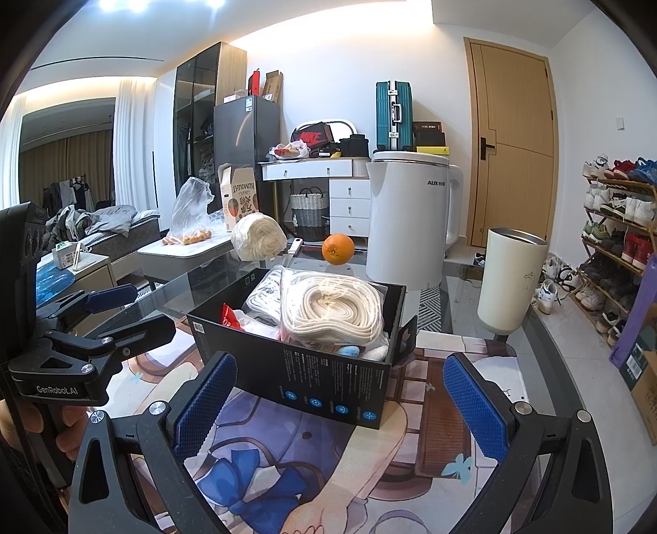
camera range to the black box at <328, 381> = 16.6 centimetres
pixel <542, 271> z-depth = 133.7 centimetres
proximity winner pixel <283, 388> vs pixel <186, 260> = pixel <283, 388>
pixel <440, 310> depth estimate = 34.9 centimetres
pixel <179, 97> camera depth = 192.7 centimetres
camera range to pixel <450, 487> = 12.1 centimetres
